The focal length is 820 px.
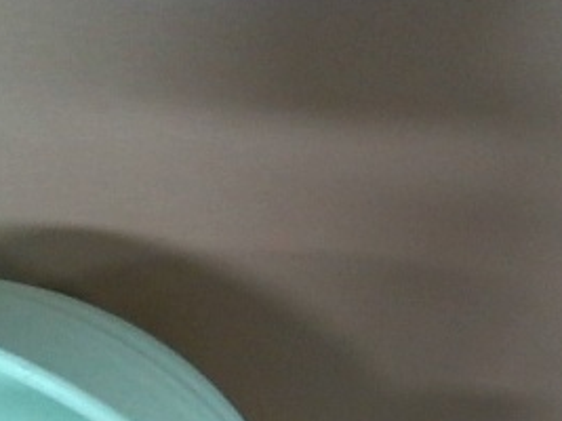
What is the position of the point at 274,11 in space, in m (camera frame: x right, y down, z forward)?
(-0.001, -0.035, 0.154)

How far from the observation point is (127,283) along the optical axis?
0.578ft

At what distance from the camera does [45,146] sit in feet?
0.554

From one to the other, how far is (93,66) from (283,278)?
5.5 cm

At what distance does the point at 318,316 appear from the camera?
17.2 centimetres

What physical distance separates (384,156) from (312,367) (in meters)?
0.049

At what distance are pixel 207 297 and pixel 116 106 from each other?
4.2 centimetres

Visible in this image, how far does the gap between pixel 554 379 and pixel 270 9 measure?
0.096 m

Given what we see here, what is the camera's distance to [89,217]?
0.172 metres

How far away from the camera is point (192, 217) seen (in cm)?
16.9

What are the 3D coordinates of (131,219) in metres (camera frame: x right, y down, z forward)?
(-0.030, 0.002, 0.171)

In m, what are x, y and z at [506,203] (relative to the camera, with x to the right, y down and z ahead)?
(0.044, -0.001, 0.159)

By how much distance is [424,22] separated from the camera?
0.151 m

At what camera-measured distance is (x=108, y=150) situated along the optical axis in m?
0.167

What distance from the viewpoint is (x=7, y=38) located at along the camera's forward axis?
0.163 meters

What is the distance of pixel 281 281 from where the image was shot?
17.1cm
